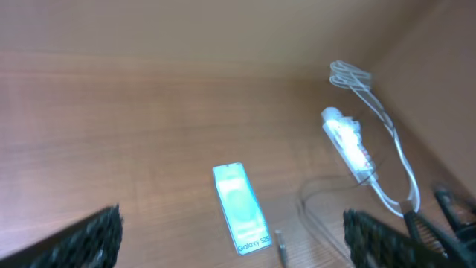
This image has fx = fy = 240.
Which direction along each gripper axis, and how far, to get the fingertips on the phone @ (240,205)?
0.4 centimeters to the right, 25.3 centimeters down and 28.6 centimeters forward
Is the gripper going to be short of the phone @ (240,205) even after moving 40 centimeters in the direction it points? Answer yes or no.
No
